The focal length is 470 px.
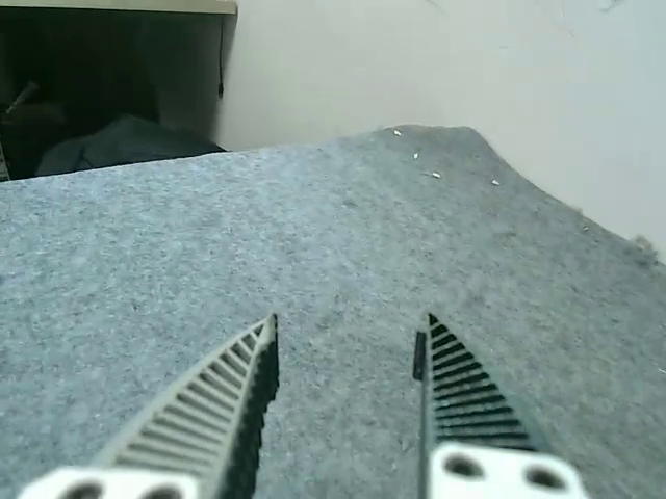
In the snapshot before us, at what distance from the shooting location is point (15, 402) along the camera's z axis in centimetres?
20.5

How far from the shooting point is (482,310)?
0.30 meters

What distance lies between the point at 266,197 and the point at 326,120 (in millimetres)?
354

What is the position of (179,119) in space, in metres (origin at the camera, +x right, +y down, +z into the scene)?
(-0.309, -0.273, 0.957)

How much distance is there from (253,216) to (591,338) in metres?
0.24

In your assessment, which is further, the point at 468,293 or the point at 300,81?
the point at 300,81

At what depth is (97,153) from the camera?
615mm

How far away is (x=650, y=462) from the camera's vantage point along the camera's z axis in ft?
0.81

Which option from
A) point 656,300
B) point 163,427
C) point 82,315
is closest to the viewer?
point 163,427

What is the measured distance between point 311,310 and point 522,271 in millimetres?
164

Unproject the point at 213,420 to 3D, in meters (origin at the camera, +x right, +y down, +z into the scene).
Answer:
(-0.022, 0.032, 0.089)

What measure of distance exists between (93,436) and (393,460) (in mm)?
134

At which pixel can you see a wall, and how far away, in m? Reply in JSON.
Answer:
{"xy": [468, 74], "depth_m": 0.516}

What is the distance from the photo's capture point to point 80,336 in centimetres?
23.3

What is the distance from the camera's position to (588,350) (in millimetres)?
295

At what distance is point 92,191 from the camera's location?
0.31 meters

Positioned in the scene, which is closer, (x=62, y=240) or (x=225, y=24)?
(x=62, y=240)

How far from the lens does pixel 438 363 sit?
4.38 inches
